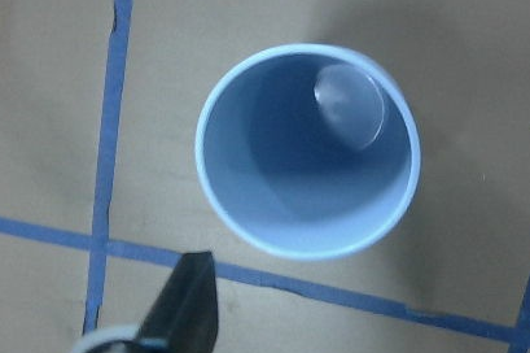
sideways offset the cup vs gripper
3.7 cm to the left.

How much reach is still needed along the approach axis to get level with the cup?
14.9 cm.

